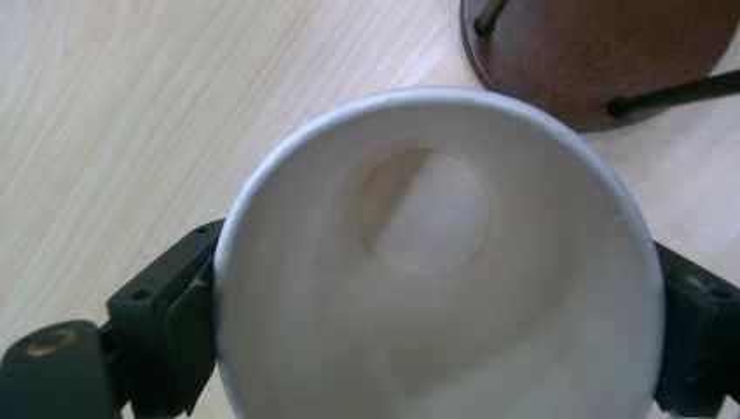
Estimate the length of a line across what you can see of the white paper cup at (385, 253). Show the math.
Actual size ≈ 7.6 cm
Edge pixels: (217, 253), (653, 253)
Size in pixels = 653 - 217 = 436 px
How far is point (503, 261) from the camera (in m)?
0.123
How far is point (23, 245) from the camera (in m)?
0.210
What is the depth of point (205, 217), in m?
0.194
